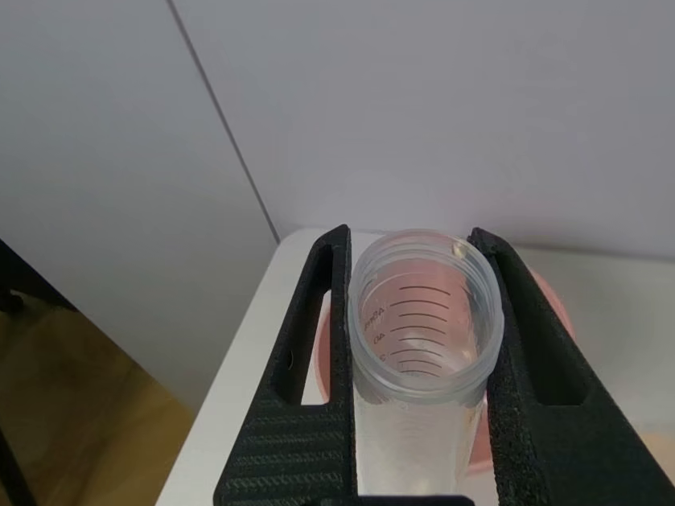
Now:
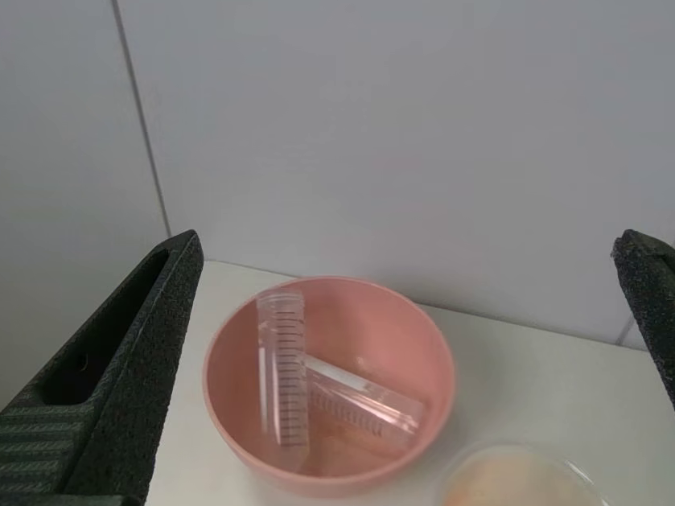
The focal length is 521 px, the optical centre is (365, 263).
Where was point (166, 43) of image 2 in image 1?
[227, 26]
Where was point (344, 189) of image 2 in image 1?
[435, 145]
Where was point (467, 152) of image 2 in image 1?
[572, 86]
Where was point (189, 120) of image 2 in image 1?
[264, 99]
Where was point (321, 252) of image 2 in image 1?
[418, 209]
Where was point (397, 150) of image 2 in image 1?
[488, 95]
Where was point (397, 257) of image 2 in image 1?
[500, 205]
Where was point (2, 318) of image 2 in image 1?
[137, 297]
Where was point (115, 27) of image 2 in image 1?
[174, 19]
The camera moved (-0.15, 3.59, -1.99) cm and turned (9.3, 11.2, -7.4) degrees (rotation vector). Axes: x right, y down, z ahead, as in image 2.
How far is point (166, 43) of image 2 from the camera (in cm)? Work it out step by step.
In image 1: (227, 26)
Lens distortion: small
With the camera's turn undone = (227, 26) rotated by (-9.3, -11.2, 7.4) degrees = (151, 88)
Disparity in y = 88 − 43 = 45 px
Pixels from centre = 88 − 263 = -175 px
Depth = (focal length × move down − pixels from centre × move ahead) ÷ disparity = (521 × 3.59 − (-175) × (-1.99)) ÷ 45 = (1870.39 − 348.25) ÷ 45 = 1522.14 ÷ 45 = 33.8 cm
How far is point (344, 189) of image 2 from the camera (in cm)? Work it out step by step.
In image 1: (435, 145)
Lens distortion: small
With the camera's turn undone = (435, 145) rotated by (-9.3, -11.2, 7.4) degrees = (341, 235)
Disparity in y = 235 − 189 = 46 px
Pixels from centre = 235 − 263 = -28 px
Depth = (focal length × move down − pixels from centre × move ahead) ÷ disparity = (521 × 3.59 − (-28) × (-1.99)) ÷ 46 = (1870.39 − 55.72) ÷ 46 = 1814.67 ÷ 46 = 39.4 cm
